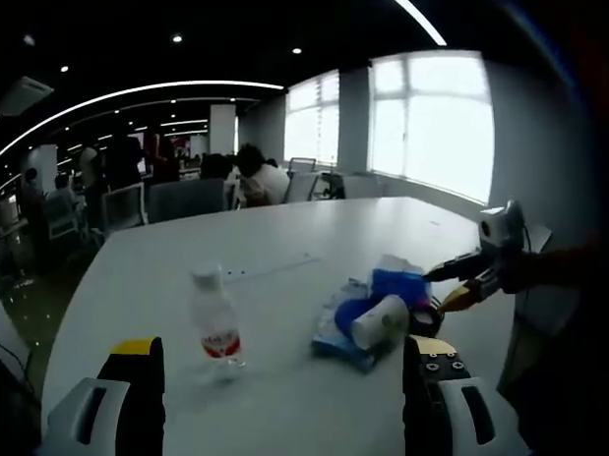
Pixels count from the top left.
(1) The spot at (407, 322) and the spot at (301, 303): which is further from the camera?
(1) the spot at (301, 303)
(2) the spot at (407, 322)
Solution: 1
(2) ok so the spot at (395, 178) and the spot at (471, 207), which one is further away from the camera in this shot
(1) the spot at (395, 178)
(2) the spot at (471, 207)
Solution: 1
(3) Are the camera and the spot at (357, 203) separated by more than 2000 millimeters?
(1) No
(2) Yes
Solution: 1
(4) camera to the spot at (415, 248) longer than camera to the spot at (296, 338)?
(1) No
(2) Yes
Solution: 2
